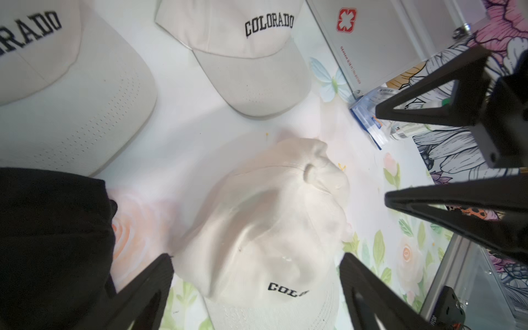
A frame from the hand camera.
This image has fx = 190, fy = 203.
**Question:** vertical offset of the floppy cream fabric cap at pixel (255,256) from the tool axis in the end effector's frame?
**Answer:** 5 cm down

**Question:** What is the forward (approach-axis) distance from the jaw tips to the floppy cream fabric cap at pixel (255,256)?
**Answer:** 4 cm

